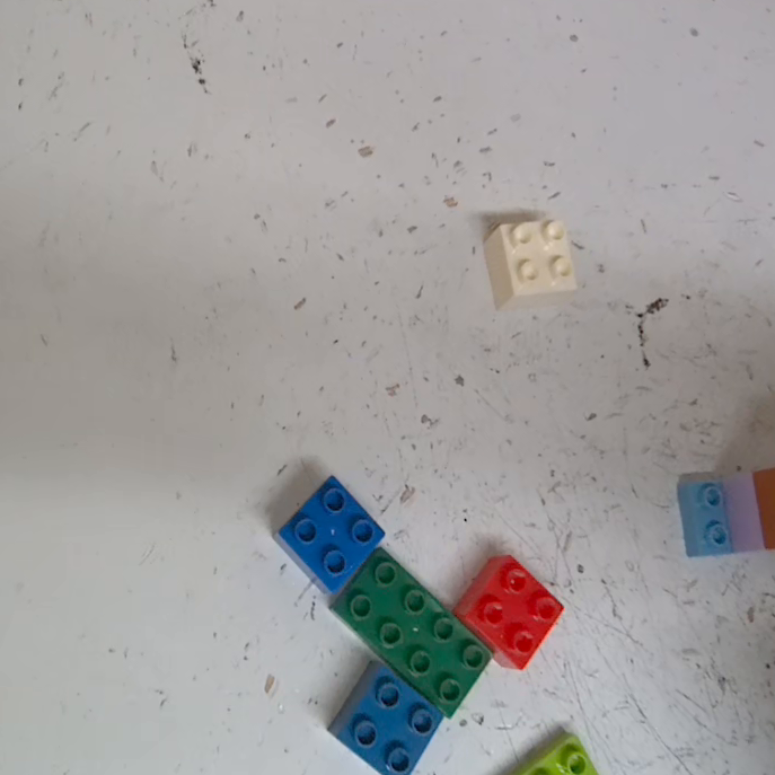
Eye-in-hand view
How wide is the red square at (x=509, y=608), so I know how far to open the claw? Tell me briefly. About 3.6cm across.
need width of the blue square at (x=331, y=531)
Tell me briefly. Around 3.2cm, I'd say.
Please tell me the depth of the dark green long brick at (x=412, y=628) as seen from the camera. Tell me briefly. Approximately 30.4cm.
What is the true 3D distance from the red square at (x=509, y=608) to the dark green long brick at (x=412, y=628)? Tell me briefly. approx 4.0cm
